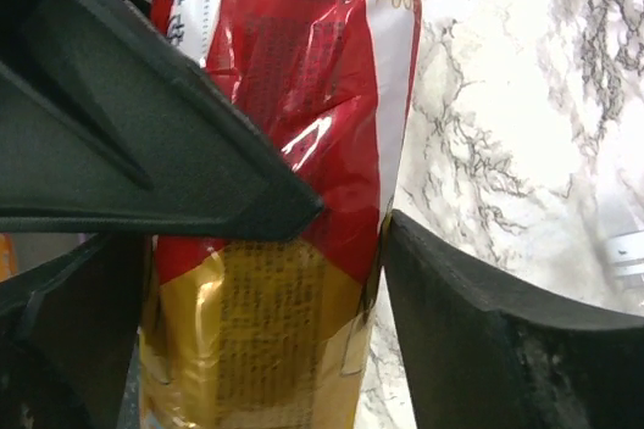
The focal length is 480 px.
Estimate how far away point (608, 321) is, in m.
0.061
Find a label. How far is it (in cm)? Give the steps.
Pixel: (633, 254)
Edges: (633, 232), (643, 273)
Span in the image = sqrt((643 - 633)**2 + (273 - 232)**2) = 42 px
Real span ~ 2.4 cm
Distance = focal length * real span / span in the image = 480 * 2.4 / 42 = 27.4 cm
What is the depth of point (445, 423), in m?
0.090
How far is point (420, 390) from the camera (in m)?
0.107
